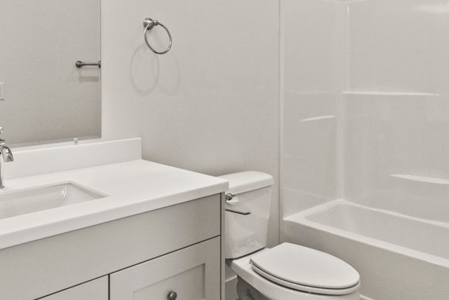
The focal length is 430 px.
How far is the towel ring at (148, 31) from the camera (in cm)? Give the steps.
Opposite edges: (157, 20), (157, 55)
Physical size ≈ 15.3 cm
Size in the image = 55 - 20 = 35 px
Depth = focal length * physical size / size in the image = 430 * 15.3 / 35 = 188.0 cm
